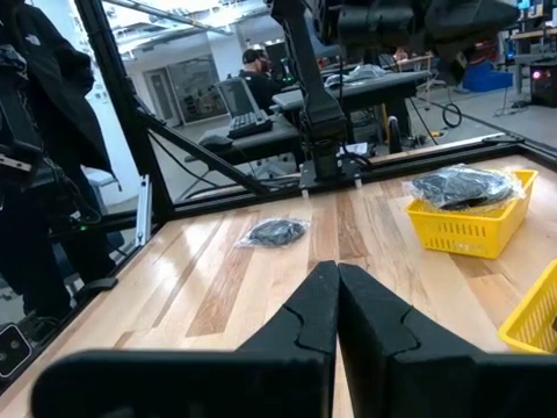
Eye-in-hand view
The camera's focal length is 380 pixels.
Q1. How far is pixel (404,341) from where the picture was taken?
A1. 6.0 centimeters

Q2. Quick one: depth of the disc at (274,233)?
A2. 61.7 centimeters

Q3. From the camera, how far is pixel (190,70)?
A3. 477.0 centimeters

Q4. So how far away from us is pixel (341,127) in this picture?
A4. 71.3 centimeters

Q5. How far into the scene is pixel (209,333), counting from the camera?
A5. 41.9 centimeters

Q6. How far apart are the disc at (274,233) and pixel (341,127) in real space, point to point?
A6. 25.1 centimeters

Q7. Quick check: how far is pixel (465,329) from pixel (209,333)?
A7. 26.1 centimeters

